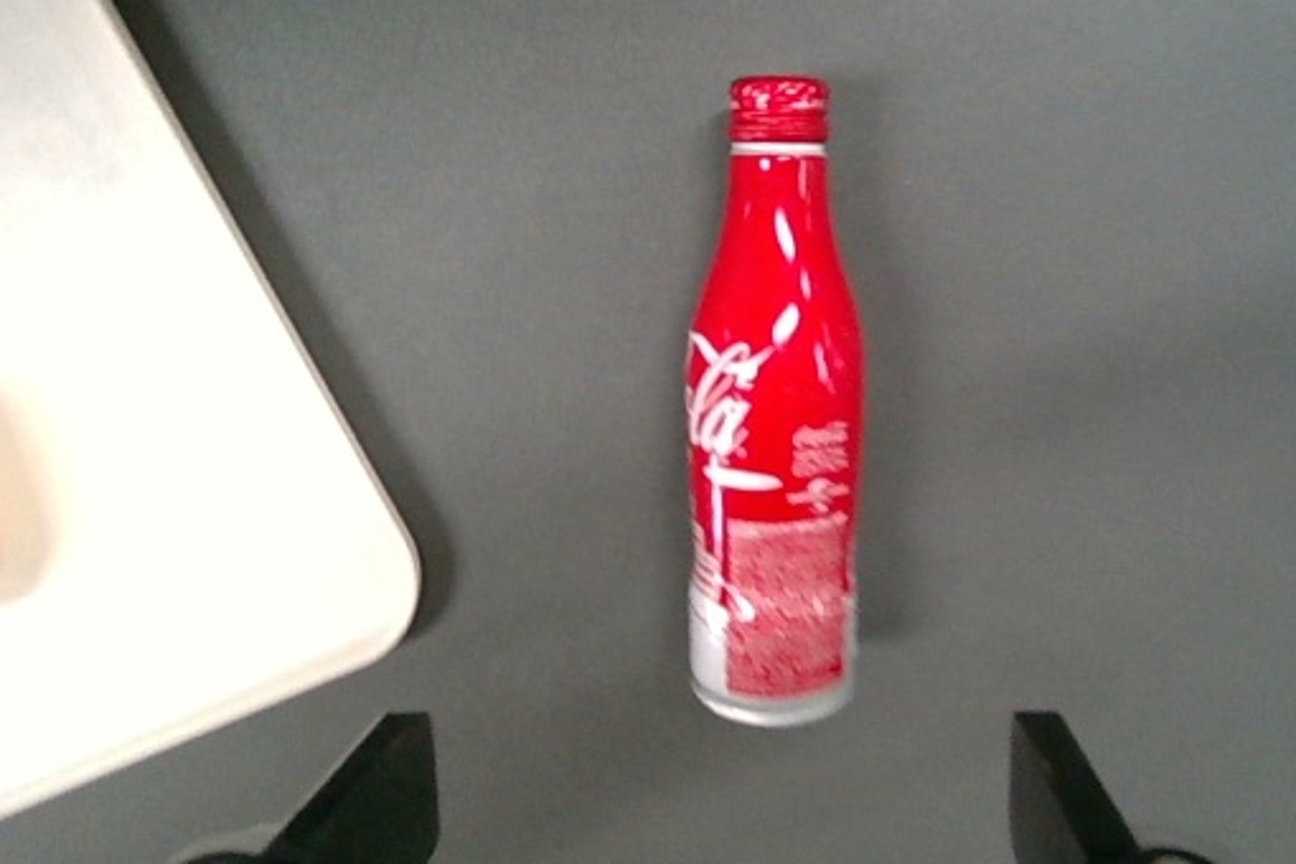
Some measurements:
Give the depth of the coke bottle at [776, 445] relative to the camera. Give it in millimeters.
270 millimeters
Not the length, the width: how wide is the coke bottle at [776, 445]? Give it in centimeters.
5.1 centimeters
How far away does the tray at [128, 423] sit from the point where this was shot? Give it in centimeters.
31.8 centimeters
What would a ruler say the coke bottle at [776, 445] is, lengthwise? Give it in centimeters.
18.6 centimeters
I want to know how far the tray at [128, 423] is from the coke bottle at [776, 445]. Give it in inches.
8.6 inches
